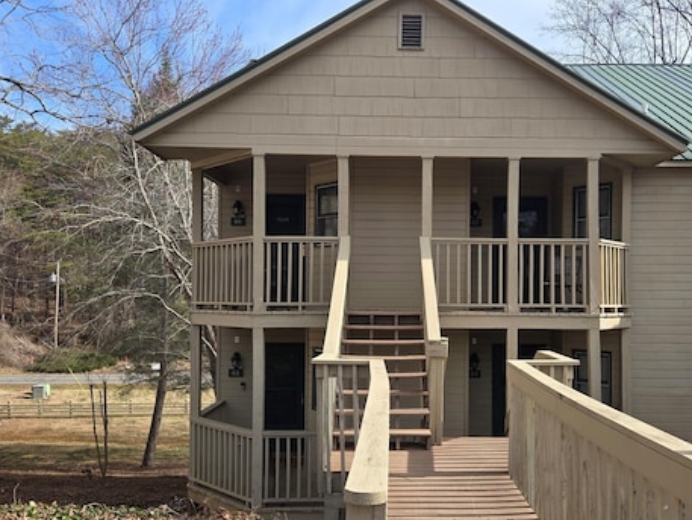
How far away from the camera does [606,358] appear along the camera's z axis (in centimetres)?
1100

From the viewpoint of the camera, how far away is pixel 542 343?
1186 centimetres

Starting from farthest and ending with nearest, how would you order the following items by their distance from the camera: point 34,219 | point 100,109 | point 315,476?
point 34,219 > point 100,109 > point 315,476

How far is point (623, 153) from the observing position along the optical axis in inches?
372

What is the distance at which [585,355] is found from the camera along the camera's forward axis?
36.1 feet

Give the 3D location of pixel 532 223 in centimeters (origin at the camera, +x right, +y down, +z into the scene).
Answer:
(362, -71, 1215)

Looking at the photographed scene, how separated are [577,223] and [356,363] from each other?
6.67m

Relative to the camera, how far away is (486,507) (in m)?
5.19

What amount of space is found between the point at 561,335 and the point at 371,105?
17.9 ft

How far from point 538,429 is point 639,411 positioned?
21.1 ft

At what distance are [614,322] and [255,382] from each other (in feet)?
18.5

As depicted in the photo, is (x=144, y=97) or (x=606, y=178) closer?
(x=606, y=178)

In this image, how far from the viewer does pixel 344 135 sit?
9816 mm

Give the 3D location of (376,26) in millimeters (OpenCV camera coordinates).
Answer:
(482, -3562, 9968)

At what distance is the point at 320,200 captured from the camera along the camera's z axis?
38.1ft

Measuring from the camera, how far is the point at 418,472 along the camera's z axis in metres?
6.20

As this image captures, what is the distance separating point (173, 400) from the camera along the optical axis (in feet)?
108

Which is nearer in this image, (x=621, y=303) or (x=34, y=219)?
(x=621, y=303)

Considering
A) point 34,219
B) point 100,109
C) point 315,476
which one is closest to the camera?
point 315,476

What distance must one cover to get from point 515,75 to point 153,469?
15095mm

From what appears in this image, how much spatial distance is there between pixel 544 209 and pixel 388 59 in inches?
173

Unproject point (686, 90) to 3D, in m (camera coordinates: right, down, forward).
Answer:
(7.33, -3.65, 13.34)
